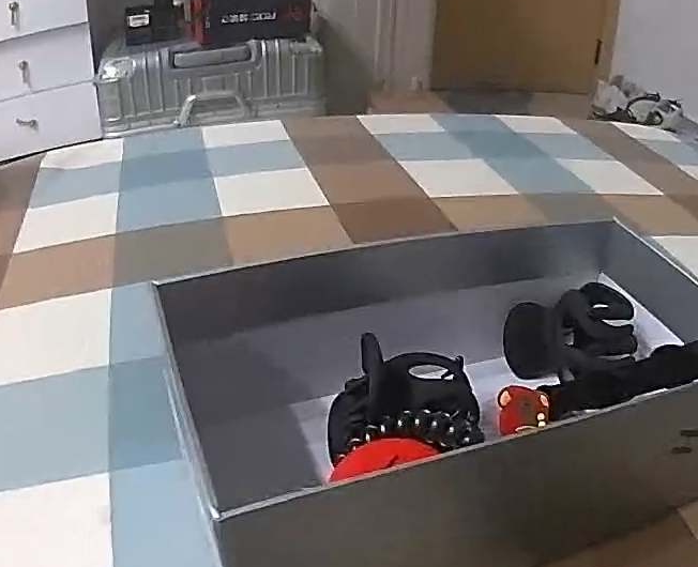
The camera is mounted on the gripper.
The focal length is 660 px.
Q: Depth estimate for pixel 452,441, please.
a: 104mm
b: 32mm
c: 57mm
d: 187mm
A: d
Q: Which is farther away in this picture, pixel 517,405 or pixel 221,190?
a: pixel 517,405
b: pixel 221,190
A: b
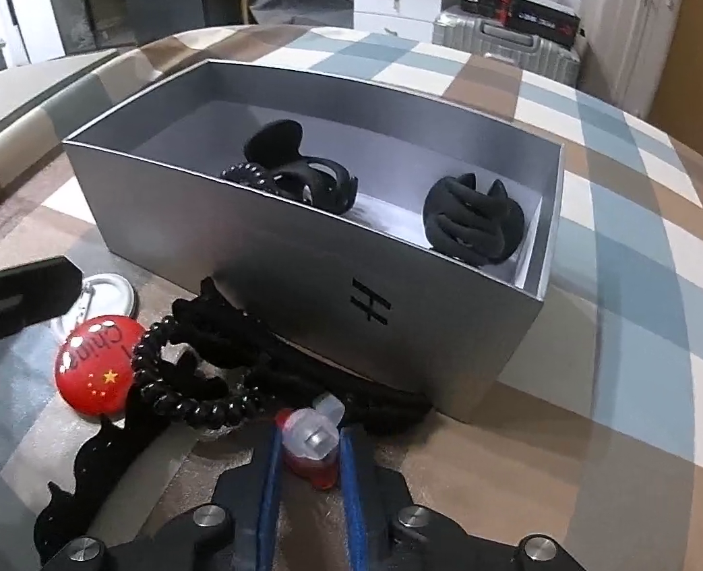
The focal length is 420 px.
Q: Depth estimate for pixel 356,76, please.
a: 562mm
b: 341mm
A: b
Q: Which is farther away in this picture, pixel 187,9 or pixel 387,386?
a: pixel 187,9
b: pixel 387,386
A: a
